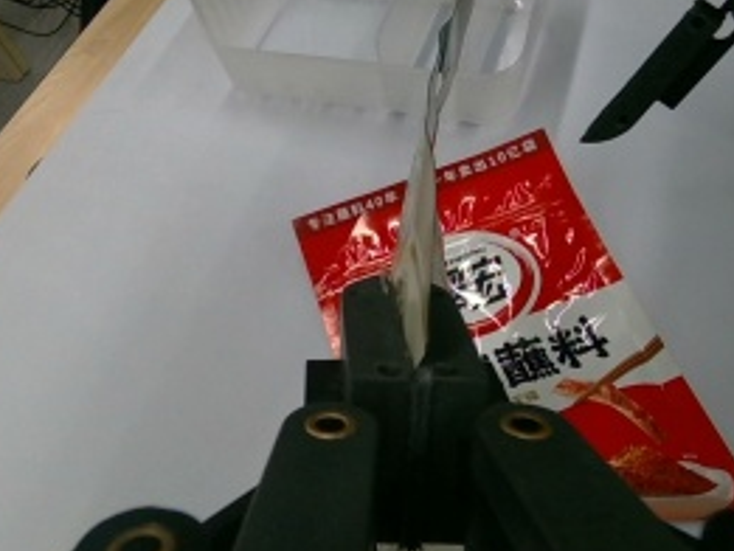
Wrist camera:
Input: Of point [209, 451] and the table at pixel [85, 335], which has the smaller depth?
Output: point [209, 451]
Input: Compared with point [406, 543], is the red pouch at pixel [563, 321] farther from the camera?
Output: yes
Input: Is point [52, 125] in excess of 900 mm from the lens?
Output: no
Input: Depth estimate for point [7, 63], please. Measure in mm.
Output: 1504 mm
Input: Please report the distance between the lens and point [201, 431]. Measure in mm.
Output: 322 mm
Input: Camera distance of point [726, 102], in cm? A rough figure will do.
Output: 39 cm
